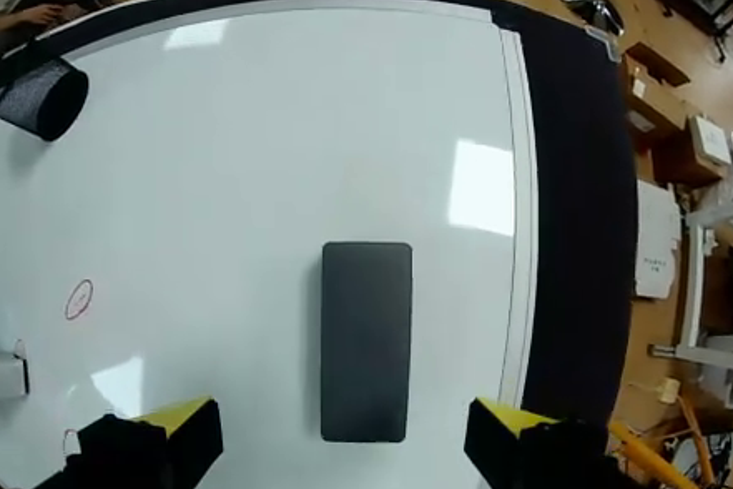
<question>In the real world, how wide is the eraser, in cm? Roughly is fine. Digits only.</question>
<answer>5</answer>
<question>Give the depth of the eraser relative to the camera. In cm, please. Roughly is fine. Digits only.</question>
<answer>18</answer>
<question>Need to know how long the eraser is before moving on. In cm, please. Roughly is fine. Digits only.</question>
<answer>11</answer>
